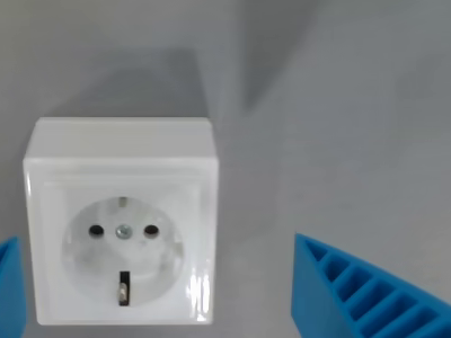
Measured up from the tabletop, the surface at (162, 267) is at 0.04 m.
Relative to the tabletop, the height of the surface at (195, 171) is 0.05 m.
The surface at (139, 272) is 0.04 m above the tabletop.
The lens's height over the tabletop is 0.25 m.
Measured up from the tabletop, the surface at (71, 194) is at 0.05 m.
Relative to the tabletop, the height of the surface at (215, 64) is 0.00 m.
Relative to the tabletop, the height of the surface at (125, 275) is 0.04 m.
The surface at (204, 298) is 0.05 m above the tabletop.
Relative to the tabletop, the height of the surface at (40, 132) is 0.02 m.
